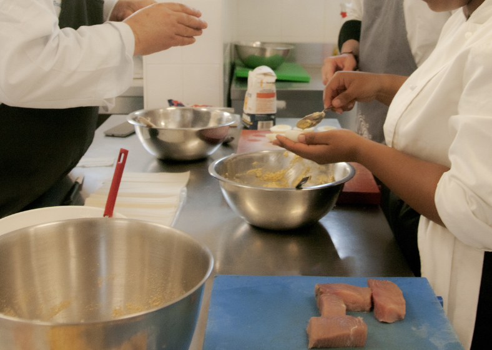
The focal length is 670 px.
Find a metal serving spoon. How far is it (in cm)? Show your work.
Pixel: (313, 119)
Edges: (297, 127), (334, 107)
Size in the image = √((334 − 297)² + (127 − 107)²) = 42 px
Physical size ≈ 9.6 cm
Distance from the camera = focal length × physical size / size in the image = 670 × 9.6 / 42 = 153.1 cm
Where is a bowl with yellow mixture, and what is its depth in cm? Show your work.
Pixel: (277, 187)
Edges: (208, 172), (339, 192)
Size in the image = √((339 − 208)² + (192 − 172)²) = 133 px
Physical size ≈ 25.3 cm
Distance from the camera = focal length × physical size / size in the image = 670 × 25.3 / 133 = 127.5 cm
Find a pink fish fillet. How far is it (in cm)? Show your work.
Pixel: (336, 332)
Edges: (307, 332), (366, 331)
Size in the image = √((366 − 307)² + (332 − 331)²) = 59 px
Physical size ≈ 8.9 cm
Distance from the camera = focal length × physical size / size in the image = 670 × 8.9 / 59 = 101.1 cm
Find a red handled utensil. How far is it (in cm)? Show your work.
Pixel: (115, 183)
Edges: (107, 217), (124, 149)
Size in the image = √((124 − 107)² + (217 − 149)²) = 70 px
Physical size ≈ 11.5 cm
Distance from the camera = focal length × physical size / size in the image = 670 × 11.5 / 70 = 110.1 cm
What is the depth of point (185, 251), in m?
0.990
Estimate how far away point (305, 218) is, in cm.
126.0
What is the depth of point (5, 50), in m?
1.092
